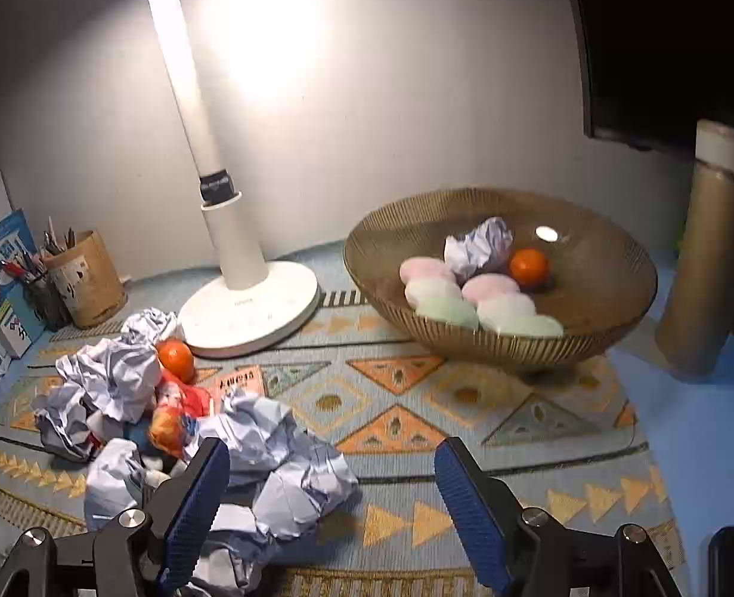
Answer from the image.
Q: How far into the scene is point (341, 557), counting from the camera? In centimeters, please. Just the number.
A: 16.2
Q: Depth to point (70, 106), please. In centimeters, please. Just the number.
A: 33.6
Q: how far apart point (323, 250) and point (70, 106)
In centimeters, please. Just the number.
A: 42.7
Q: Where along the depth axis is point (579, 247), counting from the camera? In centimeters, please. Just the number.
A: 33.1
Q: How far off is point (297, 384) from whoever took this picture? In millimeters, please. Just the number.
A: 282
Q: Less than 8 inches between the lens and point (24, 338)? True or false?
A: false
